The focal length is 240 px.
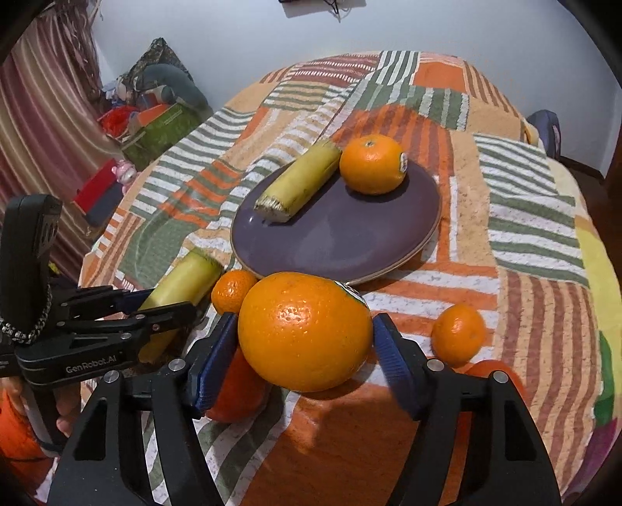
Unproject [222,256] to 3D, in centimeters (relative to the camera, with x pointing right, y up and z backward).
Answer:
(-7.7, 0.1, -21.9)

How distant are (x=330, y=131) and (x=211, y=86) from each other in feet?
4.738

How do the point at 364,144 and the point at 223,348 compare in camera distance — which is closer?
the point at 223,348

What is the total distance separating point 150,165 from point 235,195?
26.0 centimetres

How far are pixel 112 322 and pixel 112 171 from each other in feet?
3.370

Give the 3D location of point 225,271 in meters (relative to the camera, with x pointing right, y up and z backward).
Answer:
(-0.070, -0.012, -0.206)

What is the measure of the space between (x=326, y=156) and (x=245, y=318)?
7.44 inches

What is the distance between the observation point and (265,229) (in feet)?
0.733

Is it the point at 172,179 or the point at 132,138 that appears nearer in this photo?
the point at 172,179

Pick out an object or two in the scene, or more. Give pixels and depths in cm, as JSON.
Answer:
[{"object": "large orange", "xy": [305, 331], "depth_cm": 9.0}, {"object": "purple plate", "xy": [342, 241], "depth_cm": 19.1}]

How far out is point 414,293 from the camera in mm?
145

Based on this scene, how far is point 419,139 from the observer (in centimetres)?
25.7

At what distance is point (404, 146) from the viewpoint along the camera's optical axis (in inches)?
9.87

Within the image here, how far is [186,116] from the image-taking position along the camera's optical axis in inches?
49.69

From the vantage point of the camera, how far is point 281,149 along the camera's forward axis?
293mm

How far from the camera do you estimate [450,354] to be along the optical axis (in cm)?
10.9

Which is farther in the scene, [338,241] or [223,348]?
[338,241]

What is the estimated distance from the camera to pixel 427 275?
0.491 ft
